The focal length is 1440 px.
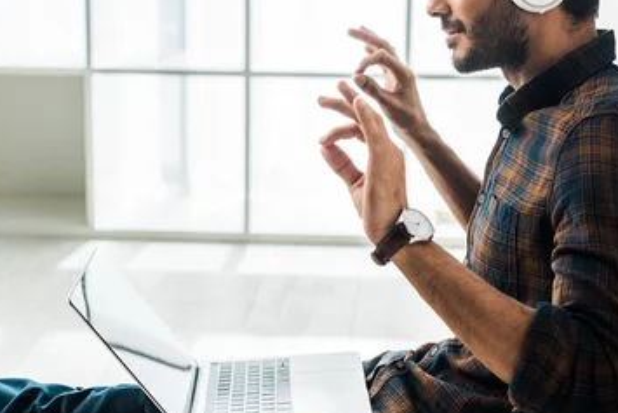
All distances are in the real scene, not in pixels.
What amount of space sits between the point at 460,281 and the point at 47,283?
229 cm

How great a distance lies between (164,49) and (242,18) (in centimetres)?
26

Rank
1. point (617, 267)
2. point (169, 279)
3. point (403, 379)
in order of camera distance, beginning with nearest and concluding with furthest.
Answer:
point (617, 267)
point (403, 379)
point (169, 279)

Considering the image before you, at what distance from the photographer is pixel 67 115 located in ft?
16.0

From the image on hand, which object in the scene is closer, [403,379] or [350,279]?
[403,379]

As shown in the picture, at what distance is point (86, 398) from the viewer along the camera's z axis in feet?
6.93

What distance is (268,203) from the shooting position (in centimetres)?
447

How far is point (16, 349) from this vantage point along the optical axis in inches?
124

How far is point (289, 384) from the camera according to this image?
7.04 feet

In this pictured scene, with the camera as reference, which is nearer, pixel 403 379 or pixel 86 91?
pixel 403 379

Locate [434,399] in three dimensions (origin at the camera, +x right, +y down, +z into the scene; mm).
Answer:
(173, 267, 1987)

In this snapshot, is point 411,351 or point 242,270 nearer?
point 411,351

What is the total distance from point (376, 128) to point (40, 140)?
3313mm

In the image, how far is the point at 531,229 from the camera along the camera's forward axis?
1.82 meters

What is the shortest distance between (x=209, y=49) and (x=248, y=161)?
0.36 metres

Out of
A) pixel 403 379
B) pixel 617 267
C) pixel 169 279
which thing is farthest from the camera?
pixel 169 279

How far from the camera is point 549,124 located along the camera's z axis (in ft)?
6.08

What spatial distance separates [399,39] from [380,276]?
0.76 m

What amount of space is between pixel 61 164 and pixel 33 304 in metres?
1.41

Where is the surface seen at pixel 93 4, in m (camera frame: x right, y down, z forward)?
(-0.65, -0.61, 4.37)

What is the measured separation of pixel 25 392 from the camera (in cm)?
213

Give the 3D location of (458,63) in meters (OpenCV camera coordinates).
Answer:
(0.21, -0.20, 1.98)

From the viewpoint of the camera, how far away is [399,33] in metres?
4.31
